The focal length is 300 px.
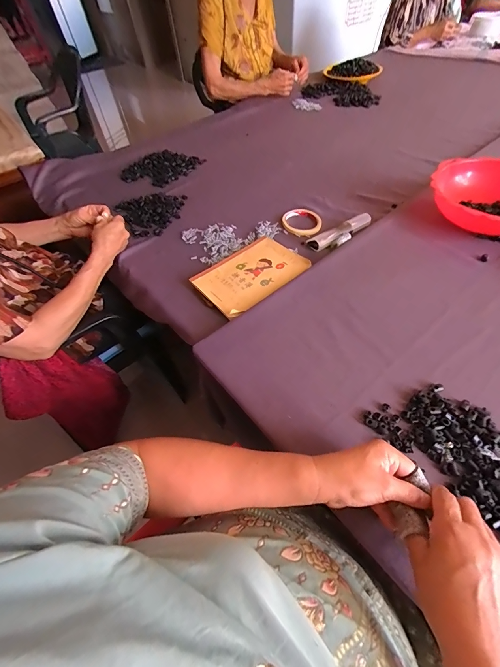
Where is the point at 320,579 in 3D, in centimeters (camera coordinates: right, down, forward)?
(6.6, 23.3, 28.7)

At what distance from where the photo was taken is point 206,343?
49.9 cm

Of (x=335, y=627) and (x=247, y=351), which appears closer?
(x=335, y=627)

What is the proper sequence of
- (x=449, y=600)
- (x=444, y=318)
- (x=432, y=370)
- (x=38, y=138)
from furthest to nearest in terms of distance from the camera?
1. (x=38, y=138)
2. (x=444, y=318)
3. (x=432, y=370)
4. (x=449, y=600)

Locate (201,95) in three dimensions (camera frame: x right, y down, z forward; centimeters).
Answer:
(-22.5, -110.0, 139.6)

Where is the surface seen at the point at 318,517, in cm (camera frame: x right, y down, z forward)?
(9.2, 24.6, 40.5)

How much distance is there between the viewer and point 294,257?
0.650 meters

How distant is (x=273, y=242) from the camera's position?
2.256 ft

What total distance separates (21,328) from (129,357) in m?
0.299

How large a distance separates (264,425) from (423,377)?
24.6 cm

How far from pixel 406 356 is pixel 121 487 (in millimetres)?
428

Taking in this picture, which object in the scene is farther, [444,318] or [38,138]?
[38,138]

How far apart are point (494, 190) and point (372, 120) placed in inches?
26.77

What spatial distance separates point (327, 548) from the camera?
356 millimetres

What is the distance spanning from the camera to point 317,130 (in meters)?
1.131

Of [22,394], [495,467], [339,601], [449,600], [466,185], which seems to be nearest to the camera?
[449,600]

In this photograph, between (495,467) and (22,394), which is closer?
(495,467)

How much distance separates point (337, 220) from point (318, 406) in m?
0.491

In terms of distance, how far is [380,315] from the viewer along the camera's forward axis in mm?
525

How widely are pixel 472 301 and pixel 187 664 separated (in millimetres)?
611

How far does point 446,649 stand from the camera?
23.8 cm

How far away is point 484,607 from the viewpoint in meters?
0.233

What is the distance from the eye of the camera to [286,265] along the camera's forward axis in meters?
0.631
